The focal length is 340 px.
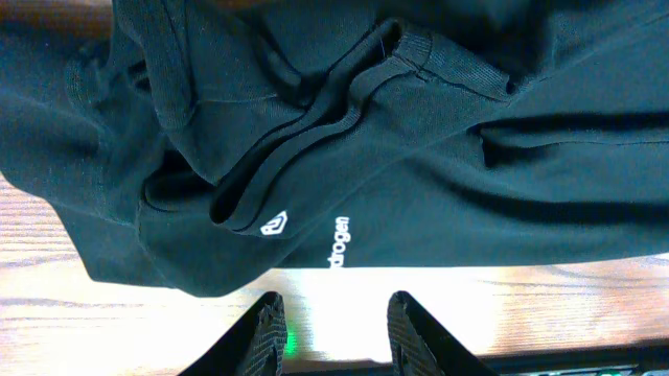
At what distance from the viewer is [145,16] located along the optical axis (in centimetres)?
12.9

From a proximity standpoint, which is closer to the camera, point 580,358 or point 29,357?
point 29,357

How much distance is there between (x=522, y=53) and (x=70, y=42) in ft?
0.69

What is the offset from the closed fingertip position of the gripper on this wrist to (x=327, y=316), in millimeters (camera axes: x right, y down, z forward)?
(-8, 90, 230)

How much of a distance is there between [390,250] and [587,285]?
0.715 feet

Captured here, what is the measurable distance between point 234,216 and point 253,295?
0.14 m

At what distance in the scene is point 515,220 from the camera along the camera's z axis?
0.25m

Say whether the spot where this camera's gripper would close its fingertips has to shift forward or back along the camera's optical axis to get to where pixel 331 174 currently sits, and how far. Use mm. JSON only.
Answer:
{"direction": "forward", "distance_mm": 98}

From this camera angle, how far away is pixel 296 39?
0.15 meters

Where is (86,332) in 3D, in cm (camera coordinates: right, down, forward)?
(-23.5, 13.6, 31.5)

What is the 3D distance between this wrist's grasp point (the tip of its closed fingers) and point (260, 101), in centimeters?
9.7

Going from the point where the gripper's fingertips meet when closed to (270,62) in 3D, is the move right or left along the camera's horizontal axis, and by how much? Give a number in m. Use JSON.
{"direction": "left", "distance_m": 0.029}

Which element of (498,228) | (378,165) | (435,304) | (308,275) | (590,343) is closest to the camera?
(378,165)

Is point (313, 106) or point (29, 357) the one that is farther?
point (29, 357)

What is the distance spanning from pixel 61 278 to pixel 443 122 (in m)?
0.31

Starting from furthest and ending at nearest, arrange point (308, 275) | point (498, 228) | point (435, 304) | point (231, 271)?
point (435, 304) → point (308, 275) → point (498, 228) → point (231, 271)

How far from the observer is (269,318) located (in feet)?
0.26

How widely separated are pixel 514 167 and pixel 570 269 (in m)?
0.17

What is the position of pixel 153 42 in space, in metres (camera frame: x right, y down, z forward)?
(-0.072, -0.057, 0.132)

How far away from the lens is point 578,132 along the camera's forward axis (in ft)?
0.69

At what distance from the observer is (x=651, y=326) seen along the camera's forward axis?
37.7 centimetres

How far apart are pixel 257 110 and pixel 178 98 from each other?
0.03 m

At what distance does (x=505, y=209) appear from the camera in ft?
0.80

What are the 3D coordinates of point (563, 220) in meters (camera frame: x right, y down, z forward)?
(0.171, 0.025, 0.253)

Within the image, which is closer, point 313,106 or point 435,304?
point 313,106

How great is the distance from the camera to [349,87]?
0.545 ft

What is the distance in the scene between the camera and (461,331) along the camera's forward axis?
0.36 m
